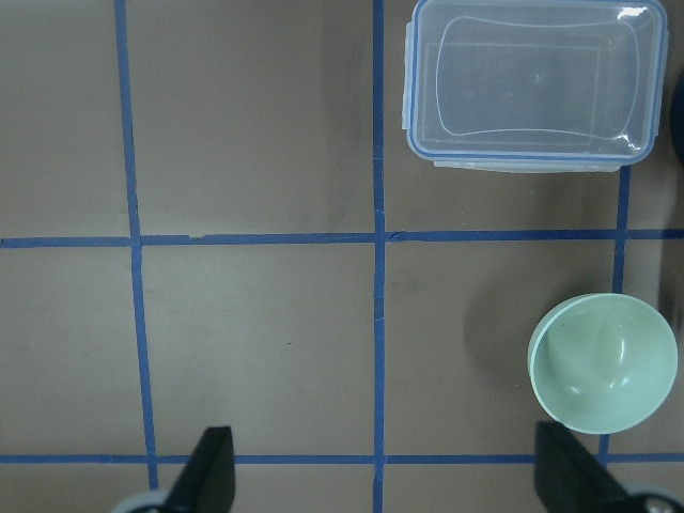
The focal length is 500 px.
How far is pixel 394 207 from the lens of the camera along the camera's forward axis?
0.49 meters

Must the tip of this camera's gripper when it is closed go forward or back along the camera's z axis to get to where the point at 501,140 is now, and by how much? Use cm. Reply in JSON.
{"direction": "forward", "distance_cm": 25.3}

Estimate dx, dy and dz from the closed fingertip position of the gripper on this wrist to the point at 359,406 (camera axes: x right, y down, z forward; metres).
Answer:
(0.004, 0.100, 0.361)

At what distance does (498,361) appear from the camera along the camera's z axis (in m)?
0.51

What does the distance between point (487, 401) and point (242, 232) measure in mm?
307

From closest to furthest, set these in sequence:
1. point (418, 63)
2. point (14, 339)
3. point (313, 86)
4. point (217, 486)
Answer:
point (217, 486), point (418, 63), point (313, 86), point (14, 339)

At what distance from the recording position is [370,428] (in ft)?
1.72

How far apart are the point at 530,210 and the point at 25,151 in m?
0.50

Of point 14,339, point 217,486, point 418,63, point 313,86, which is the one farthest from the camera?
point 14,339

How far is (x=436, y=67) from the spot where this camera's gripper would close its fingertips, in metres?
0.33

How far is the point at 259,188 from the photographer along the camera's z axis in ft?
1.60

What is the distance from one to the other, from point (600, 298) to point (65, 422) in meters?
0.56

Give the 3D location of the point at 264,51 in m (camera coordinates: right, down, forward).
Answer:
(-0.075, -0.194, 0.470)

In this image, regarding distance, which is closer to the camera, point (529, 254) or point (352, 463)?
point (529, 254)

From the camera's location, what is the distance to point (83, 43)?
0.47 metres

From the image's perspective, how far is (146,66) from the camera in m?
0.47

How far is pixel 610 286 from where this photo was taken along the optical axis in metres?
0.50

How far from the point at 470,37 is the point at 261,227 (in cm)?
25.4

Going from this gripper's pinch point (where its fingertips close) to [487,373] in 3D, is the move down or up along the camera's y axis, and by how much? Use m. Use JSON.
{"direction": "down", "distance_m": 0.063}

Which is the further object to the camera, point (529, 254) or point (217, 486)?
point (529, 254)

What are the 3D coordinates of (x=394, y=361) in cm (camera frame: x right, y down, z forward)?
(5.2, 10.9, 51.3)

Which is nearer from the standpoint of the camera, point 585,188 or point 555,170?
point 555,170

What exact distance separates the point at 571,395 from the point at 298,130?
1.231ft

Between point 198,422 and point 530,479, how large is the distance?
0.36 m

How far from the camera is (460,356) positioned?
1.675 ft

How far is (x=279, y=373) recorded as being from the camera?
51.7 centimetres

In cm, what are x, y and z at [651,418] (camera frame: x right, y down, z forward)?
(32.1, 16.9, 51.7)
